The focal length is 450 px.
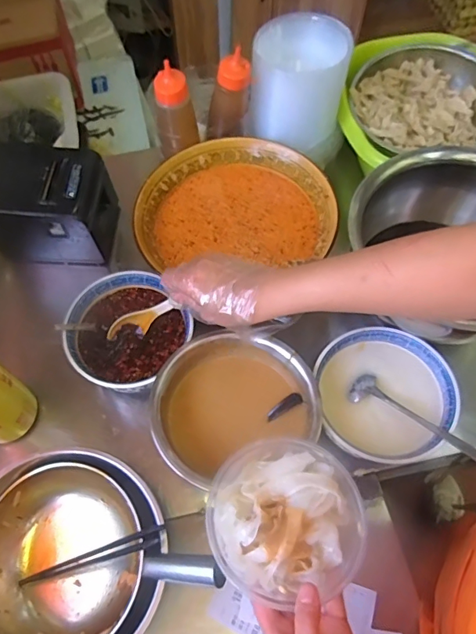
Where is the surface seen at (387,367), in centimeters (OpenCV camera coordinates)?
(20.2, 7.3, 63.1)

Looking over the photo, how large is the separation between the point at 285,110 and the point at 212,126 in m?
0.12

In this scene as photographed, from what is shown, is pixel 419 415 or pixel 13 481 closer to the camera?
pixel 13 481

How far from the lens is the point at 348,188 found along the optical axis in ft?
3.05

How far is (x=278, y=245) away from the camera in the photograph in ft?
2.28

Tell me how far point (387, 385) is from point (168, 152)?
1.653ft

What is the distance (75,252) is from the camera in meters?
0.74

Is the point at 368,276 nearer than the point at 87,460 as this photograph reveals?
Yes

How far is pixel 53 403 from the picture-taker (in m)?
0.67

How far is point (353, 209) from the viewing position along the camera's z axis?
2.270 feet

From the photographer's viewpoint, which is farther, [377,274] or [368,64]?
[368,64]

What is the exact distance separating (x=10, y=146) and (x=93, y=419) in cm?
44.6

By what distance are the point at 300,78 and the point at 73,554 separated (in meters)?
0.71

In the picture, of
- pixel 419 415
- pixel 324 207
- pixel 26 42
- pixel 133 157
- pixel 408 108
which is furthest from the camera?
pixel 26 42

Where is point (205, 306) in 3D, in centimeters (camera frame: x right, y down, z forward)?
(-3.8, -0.8, 51.1)

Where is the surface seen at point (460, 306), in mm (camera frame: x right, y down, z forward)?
(189, -6, 405)

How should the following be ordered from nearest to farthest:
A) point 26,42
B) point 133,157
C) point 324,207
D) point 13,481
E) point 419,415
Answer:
point 13,481
point 419,415
point 324,207
point 133,157
point 26,42

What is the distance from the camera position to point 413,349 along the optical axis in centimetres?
62.9

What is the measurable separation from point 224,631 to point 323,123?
0.73m

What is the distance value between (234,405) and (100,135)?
2.737ft

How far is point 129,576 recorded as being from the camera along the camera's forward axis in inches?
20.24

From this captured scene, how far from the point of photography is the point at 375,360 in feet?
2.08

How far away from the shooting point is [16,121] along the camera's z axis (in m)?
1.00
